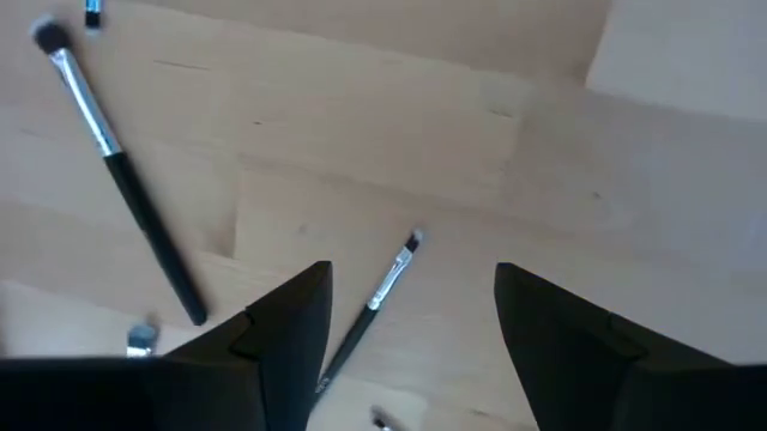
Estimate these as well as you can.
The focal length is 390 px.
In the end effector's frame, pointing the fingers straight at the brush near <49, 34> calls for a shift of 134 mm left and 67 mm up.
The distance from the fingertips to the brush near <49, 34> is 162 mm.
